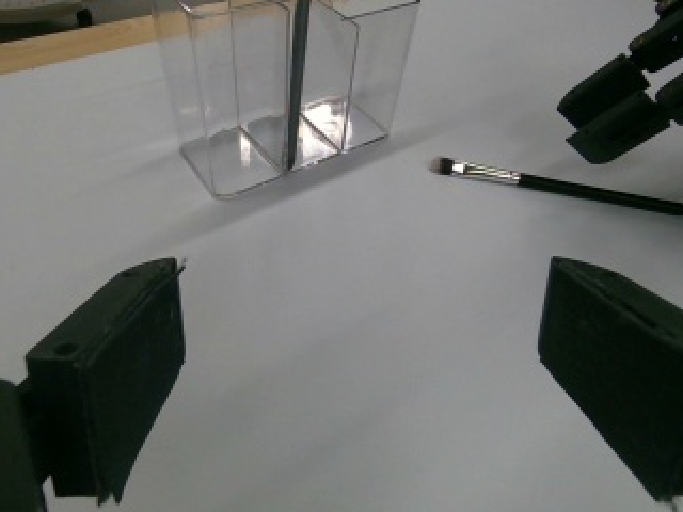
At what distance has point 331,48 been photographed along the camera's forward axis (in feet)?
0.750

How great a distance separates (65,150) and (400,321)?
0.733 feet

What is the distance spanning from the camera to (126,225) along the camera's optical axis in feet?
0.782

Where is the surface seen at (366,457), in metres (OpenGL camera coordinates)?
(0.009, -0.077, -0.176)

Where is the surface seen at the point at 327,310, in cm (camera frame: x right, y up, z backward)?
(-0.7, -2.5, -21.7)

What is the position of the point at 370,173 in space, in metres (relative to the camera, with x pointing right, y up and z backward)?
(0.017, 0.050, -0.284)

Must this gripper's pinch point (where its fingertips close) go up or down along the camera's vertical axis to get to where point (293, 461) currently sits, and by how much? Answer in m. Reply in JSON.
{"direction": "down", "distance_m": 0.070}

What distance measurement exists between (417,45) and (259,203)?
23.5 cm

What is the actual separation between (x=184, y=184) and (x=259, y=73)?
8.4 cm

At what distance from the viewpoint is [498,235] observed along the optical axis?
261mm

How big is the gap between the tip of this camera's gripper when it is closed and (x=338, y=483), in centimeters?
9.4

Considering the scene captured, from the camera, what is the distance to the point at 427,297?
0.749ft

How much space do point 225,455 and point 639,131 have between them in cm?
24.7

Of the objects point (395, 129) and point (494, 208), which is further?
point (395, 129)

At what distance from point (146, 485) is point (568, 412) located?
0.169m

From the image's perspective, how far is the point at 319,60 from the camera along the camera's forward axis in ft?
0.751

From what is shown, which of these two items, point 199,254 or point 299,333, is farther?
point 199,254

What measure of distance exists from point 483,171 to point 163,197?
0.193 meters

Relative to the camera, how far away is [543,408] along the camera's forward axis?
19.7 centimetres

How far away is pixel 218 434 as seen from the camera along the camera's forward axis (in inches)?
6.89

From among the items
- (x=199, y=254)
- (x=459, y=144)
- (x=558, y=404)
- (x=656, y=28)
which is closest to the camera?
(x=558, y=404)

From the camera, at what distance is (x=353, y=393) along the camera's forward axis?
0.192 meters

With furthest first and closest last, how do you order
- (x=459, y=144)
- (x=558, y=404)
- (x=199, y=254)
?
(x=459, y=144)
(x=199, y=254)
(x=558, y=404)

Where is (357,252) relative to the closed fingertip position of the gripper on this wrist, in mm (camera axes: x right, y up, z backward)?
(5, 9, -129)

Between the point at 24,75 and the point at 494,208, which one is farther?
the point at 24,75

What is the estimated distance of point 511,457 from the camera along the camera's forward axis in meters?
0.183

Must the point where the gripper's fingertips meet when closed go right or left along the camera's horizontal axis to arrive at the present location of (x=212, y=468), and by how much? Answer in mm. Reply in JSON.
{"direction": "left", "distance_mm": 50}
